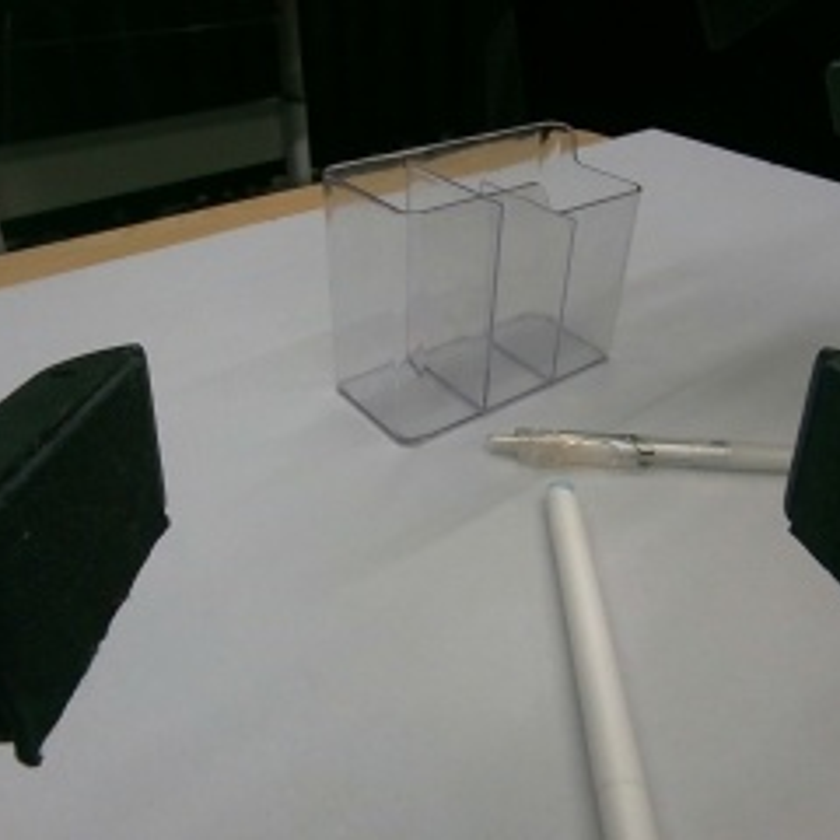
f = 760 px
Operator: Would the gripper, opening to 0.053m, be too small for the organizer @ x=477, y=225? Answer yes or no.
Robot: yes
Operator: In the photo, is the organizer @ x=477, y=225 right or left of the white stick @ x=624, y=799?
Robot: left
Operator: camera-relative depth of the white pen @ x=547, y=446 versus the white stick @ x=624, y=799: closer or farther?
Robot: farther
Operator: Does sliding the white stick @ x=624, y=799 across to the organizer @ x=477, y=225 bring it closer to the camera or take it farther from the camera?
Robot: farther
Operator: Without touching the camera, which way should the white pen @ x=547, y=446 be moved sideways so that it's centred horizontally in the frame?
Robot: left
Operator: If the organizer @ x=477, y=225 were slid to the white stick @ x=624, y=799, which way would it move in the image, down or up?
Robot: down
